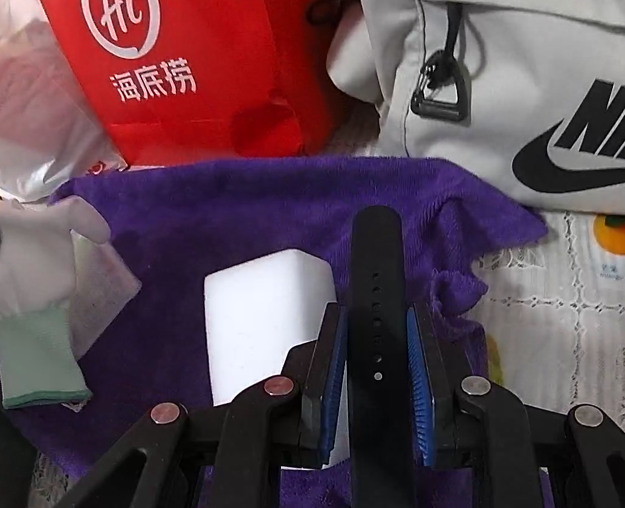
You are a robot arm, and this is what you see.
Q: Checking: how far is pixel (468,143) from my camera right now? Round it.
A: Estimated at 0.18 metres.
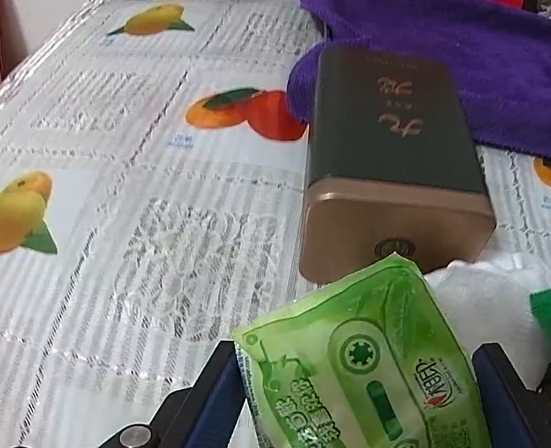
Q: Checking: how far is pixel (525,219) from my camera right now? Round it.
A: Estimated at 0.24 metres.
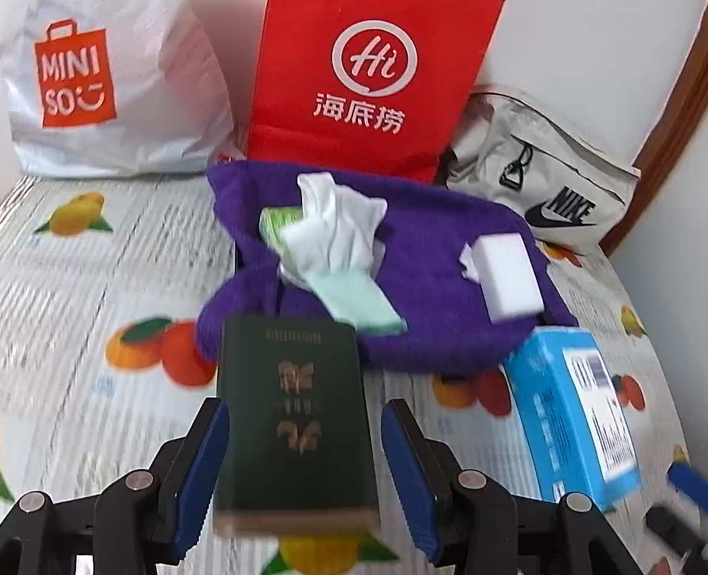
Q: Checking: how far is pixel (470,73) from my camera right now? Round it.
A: Estimated at 0.34 metres.
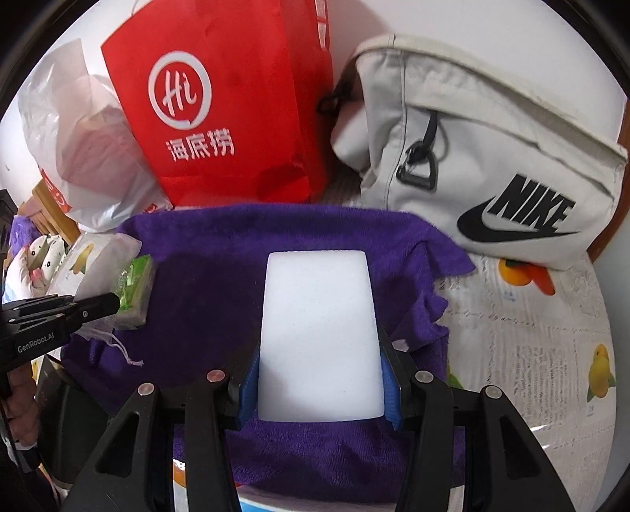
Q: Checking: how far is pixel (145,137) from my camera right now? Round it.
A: Estimated at 0.20 metres.
